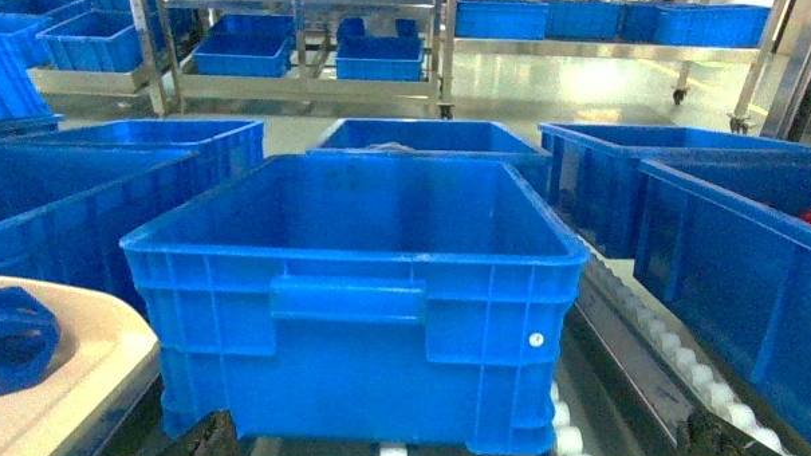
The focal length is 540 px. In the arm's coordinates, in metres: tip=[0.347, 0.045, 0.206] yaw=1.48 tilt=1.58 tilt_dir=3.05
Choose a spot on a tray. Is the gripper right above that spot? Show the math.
Tray: pixel (94, 341)
Spot straight below the gripper: below the image
Offset right in the image ≈ -0.192 m
Offset up in the image ≈ 0.186 m
Image right, in the arm's axes = (cos(yaw), sin(yaw)) = (cos(1.48), sin(1.48)) = (0.091, 0.996)
Image up, in the arm's axes = (-sin(yaw), cos(yaw)) = (-0.996, 0.091)
Move = offset right × image right + offset up × image up = -0.192 × (0.091, 0.996) + 0.186 × (-0.996, 0.091) = (-0.203, -0.174) m
Target = tip + move = (0.347, 0.045) + (-0.203, -0.174) = (0.144, -0.129) m
Distance to move = √((-0.203)² + (-0.174)²) = 0.267 m
Lined up (within 0.02 m)? 0.267 ≥ 0.02, so no
